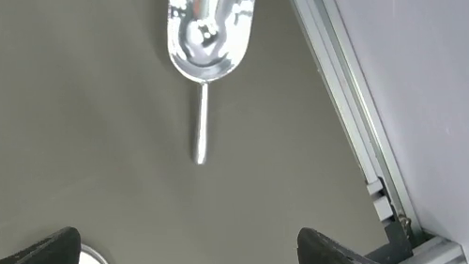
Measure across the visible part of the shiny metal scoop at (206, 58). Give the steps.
Actual size ≈ 5.2 cm
Endpoints: (169, 56), (240, 60)
Apparent size = √((240 − 169)² + (60 − 56)²) = 71 px
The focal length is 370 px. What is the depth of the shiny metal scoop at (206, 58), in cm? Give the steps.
Distance = focal length × actual size / apparent size = 370 × 5.2 / 71 = 27.1 cm
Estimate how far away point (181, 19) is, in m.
0.260
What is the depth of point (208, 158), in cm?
30.3
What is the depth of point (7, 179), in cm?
28.7
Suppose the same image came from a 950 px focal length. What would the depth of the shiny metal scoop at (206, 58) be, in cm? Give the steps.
Distance = focal length × actual size / apparent size = 950 × 5.2 / 71 = 69.6 cm
